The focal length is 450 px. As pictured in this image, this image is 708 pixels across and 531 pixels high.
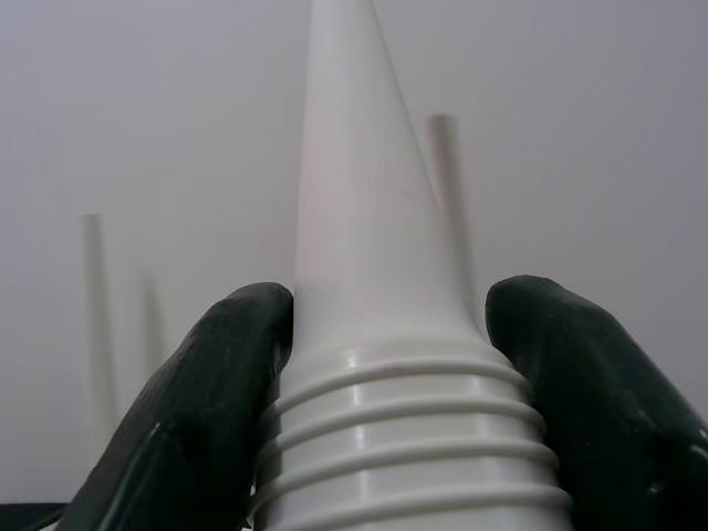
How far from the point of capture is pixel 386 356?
6.4cm

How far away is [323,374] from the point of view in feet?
0.214

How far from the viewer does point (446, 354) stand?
66 millimetres

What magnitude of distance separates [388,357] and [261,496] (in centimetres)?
2.7

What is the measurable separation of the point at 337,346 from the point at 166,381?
2.5 centimetres

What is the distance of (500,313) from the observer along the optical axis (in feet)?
0.289

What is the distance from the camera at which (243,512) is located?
0.066 metres

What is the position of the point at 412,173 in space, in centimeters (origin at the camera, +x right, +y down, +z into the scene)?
(1.2, -1.8, 9.4)

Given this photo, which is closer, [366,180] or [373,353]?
[373,353]

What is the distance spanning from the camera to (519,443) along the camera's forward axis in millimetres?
61

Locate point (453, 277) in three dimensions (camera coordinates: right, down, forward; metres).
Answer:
(0.018, 0.003, 0.084)

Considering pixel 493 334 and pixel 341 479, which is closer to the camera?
pixel 341 479

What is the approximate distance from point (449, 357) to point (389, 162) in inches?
1.78

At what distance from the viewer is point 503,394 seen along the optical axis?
0.221ft

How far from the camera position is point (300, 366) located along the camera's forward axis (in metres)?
0.070

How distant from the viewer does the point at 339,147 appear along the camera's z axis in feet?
0.316

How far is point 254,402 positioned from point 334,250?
0.030m

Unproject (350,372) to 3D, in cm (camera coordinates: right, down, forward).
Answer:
(-0.1, 1.6, 6.2)

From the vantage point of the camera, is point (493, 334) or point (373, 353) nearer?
point (373, 353)

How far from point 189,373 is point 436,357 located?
35mm

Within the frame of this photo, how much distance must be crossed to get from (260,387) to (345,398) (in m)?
0.015

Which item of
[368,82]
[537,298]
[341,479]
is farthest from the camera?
[368,82]

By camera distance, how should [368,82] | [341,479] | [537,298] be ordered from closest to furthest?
[341,479] → [537,298] → [368,82]
